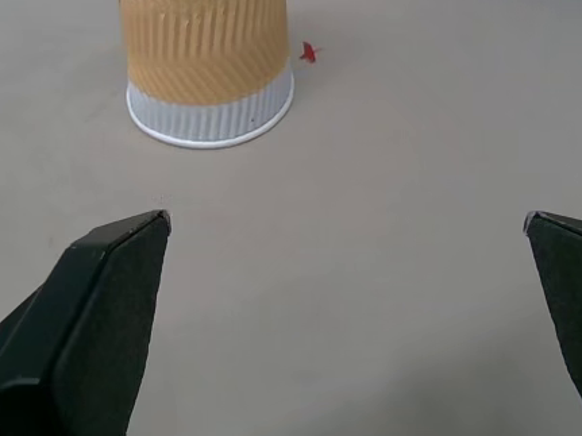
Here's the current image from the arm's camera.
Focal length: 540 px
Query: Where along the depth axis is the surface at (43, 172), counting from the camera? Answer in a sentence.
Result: I'd estimate 0.195 metres.
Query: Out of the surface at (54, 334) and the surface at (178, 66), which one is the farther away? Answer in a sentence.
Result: It would be the surface at (178, 66).
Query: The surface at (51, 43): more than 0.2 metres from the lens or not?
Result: Yes
